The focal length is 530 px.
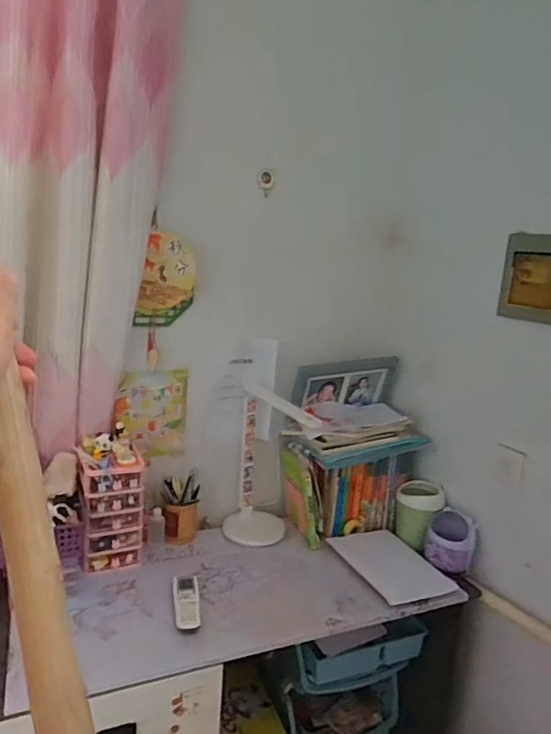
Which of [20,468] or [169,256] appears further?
[169,256]

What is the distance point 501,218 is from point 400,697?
54.21 inches

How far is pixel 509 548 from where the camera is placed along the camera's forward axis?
1.441m

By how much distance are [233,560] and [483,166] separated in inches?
45.32

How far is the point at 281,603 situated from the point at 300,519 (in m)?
0.399

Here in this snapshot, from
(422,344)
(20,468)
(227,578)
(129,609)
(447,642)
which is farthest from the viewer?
(422,344)

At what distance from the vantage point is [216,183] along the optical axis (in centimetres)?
146.2

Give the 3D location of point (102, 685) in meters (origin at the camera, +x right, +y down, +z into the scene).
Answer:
(-0.323, 0.593, 0.992)

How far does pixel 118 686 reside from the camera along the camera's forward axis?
3.239ft

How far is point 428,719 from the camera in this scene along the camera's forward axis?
4.985ft

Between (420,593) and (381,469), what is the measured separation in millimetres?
335

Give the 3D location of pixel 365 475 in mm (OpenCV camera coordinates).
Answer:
(255, 308, 1503)

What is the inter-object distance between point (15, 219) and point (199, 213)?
1.817ft

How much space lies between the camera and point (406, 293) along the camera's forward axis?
161.9 cm

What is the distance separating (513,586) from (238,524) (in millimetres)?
736

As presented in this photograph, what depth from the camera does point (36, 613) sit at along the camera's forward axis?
308 mm

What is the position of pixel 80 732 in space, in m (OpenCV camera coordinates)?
(-0.109, 0.204, 0.297)

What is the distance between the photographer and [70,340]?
1211 millimetres

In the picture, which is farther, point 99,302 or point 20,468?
point 99,302

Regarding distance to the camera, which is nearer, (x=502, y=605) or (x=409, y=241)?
(x=502, y=605)

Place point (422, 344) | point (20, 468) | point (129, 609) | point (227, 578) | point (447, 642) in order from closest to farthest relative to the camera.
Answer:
point (20, 468) < point (129, 609) < point (227, 578) < point (447, 642) < point (422, 344)

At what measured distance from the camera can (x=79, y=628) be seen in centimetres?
109.0

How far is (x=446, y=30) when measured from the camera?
144.3 cm
